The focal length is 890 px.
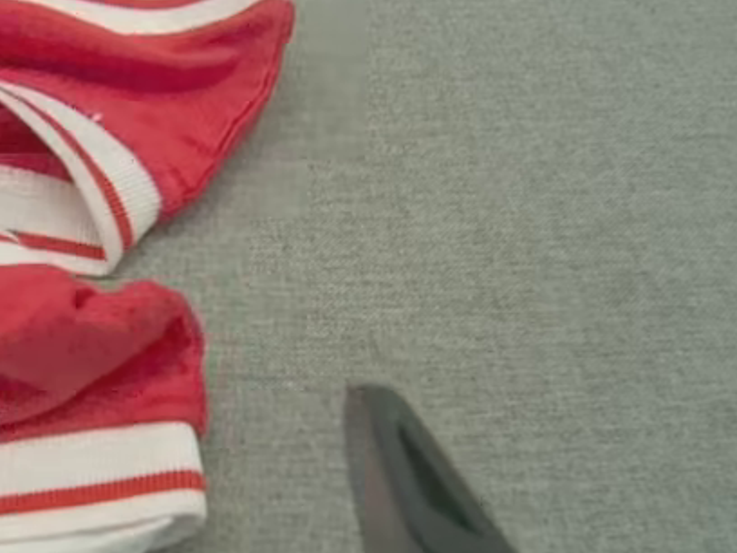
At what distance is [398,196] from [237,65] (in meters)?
0.05

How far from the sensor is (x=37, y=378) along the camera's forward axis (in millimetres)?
135

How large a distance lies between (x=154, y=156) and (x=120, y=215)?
0.02 metres

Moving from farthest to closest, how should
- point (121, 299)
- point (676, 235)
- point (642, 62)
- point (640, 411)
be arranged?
point (642, 62), point (676, 235), point (640, 411), point (121, 299)

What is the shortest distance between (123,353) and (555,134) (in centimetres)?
13.1

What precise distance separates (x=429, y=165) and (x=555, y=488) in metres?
0.09

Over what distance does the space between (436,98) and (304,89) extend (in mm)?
33

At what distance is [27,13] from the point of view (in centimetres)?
19.1

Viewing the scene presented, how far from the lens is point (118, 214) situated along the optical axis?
0.18 metres

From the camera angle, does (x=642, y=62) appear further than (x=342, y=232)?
Yes

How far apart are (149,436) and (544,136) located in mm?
131

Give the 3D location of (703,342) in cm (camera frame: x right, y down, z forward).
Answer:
(6.3, 1.3, 19.3)

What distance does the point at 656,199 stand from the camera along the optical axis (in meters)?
0.22

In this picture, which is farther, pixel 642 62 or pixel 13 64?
pixel 642 62

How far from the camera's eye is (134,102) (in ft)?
0.66

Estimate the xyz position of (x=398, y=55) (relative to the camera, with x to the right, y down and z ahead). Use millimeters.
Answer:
(6, -59, 251)

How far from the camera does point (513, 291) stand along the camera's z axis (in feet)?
0.64

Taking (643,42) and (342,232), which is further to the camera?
(643,42)

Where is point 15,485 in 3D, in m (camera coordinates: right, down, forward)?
(-0.056, 0.034, 0.134)

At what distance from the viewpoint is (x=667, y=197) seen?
0.727ft

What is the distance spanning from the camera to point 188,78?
0.20 metres

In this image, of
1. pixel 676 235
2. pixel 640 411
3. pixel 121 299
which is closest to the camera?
pixel 121 299

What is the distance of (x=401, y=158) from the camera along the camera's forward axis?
0.718 feet
